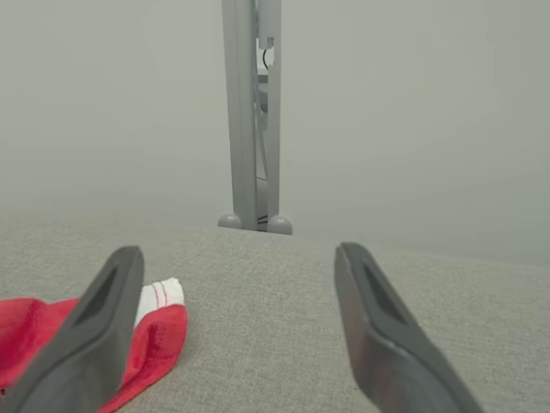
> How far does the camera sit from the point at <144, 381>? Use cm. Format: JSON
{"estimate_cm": 25.0}
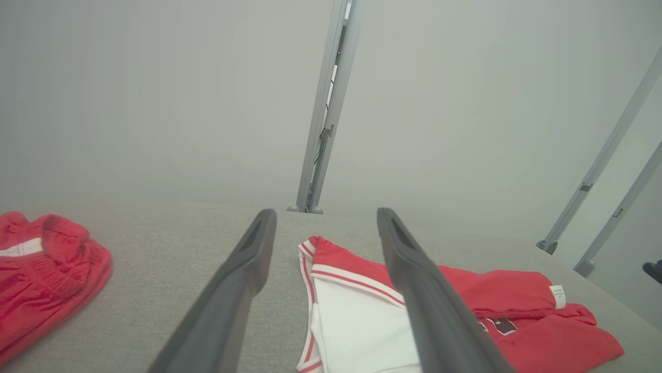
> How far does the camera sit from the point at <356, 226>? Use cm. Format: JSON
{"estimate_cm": 47.9}
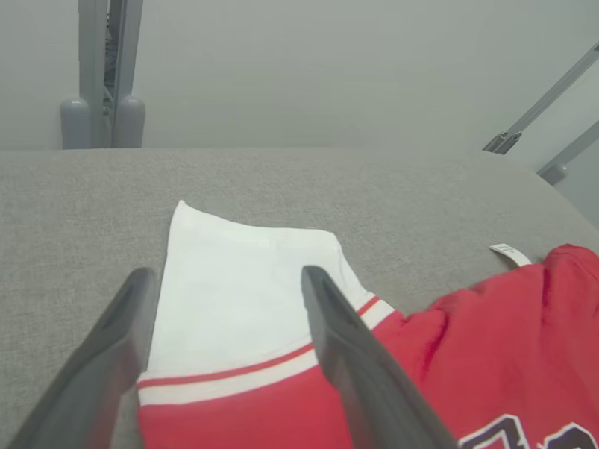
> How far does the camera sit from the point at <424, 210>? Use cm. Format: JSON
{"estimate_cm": 37.0}
